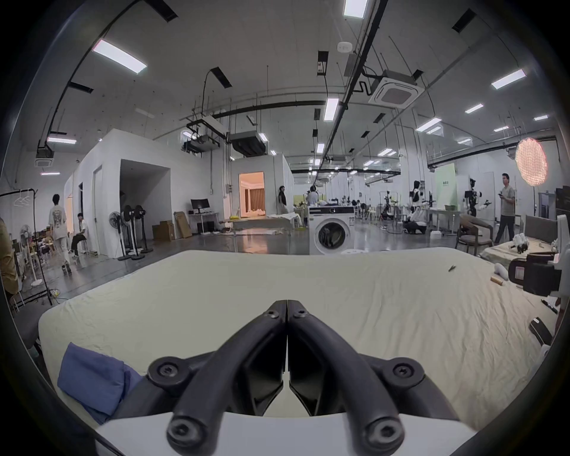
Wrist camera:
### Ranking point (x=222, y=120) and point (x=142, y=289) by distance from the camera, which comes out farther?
point (x=222, y=120)

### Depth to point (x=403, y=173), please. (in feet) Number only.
19.3

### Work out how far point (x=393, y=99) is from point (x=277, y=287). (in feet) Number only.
14.6

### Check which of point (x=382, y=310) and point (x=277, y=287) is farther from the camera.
point (x=277, y=287)

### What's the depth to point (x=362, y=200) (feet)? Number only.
24.4

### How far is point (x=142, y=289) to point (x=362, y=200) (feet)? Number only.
27.2

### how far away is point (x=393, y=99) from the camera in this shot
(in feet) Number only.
8.3

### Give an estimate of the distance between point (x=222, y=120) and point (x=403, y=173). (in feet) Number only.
26.1

